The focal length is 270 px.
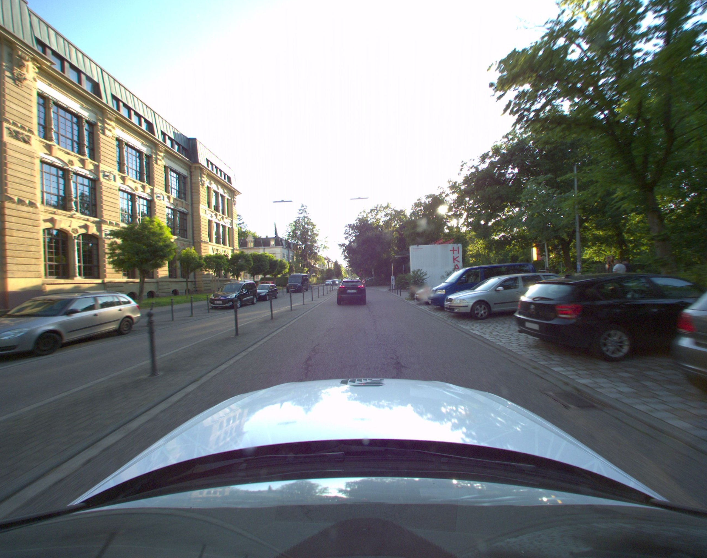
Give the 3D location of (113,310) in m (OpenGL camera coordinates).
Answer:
(-8.06, -1.04, -9.15)

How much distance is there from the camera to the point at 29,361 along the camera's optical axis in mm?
6504

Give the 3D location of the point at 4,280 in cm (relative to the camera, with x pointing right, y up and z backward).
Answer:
(-2028, -5, -1591)

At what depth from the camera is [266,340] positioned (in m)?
6.81

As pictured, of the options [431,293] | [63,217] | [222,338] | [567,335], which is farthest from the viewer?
[63,217]

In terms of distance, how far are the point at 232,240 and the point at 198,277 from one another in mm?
10548

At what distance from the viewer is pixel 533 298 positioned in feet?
17.1

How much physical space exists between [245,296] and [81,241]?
46.9 feet

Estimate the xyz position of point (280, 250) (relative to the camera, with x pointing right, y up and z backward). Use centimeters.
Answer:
(-1889, 729, -6970)

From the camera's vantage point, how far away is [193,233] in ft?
112

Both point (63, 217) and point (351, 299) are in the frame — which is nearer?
point (351, 299)

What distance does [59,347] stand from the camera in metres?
7.25

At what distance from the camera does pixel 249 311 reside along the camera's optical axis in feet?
49.9

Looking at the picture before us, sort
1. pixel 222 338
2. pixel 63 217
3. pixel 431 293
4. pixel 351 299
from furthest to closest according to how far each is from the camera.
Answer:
pixel 63 217 > pixel 351 299 > pixel 431 293 > pixel 222 338

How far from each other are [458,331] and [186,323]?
36.0 feet

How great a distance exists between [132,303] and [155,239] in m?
10.8

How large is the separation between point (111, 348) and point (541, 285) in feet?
34.7

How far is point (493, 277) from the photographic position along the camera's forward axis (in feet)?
32.7

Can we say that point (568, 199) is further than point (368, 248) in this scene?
No

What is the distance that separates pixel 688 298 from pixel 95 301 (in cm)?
1422

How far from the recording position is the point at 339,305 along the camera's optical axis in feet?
49.8

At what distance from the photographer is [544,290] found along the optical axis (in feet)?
17.5
